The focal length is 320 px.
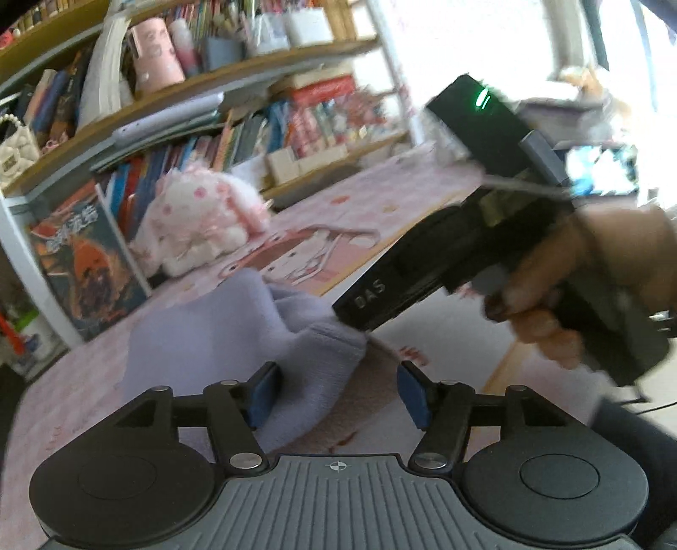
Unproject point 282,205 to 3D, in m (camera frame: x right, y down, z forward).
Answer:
(-0.127, -0.191, 0.672)

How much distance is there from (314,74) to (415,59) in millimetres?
677

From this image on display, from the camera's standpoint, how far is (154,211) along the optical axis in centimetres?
45.1

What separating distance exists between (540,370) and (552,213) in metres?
0.110

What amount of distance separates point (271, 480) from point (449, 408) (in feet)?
0.174

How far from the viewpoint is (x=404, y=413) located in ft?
0.601

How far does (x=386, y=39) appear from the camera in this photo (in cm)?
60.9

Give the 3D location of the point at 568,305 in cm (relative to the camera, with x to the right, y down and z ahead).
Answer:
(10.8, 0.6, 12.1)

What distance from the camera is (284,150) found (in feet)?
2.053

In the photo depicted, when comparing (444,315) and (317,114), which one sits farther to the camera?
(317,114)

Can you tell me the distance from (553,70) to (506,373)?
125.87 inches

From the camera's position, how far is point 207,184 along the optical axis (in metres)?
0.459

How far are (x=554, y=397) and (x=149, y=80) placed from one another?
68.3 centimetres

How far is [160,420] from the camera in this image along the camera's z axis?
2.75 inches

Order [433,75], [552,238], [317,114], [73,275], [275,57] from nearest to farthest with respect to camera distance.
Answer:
[552,238]
[73,275]
[275,57]
[317,114]
[433,75]

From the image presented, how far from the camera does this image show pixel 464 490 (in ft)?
0.162

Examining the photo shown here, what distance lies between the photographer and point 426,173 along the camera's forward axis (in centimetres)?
55.3

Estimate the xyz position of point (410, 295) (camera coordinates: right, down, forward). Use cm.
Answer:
(3.2, 0.1, 14.0)

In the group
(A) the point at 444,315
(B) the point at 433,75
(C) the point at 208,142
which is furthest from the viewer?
(B) the point at 433,75

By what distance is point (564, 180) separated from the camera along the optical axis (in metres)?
0.107

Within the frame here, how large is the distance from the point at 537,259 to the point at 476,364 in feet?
0.323

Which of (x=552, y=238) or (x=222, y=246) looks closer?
(x=552, y=238)

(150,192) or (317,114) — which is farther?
(317,114)
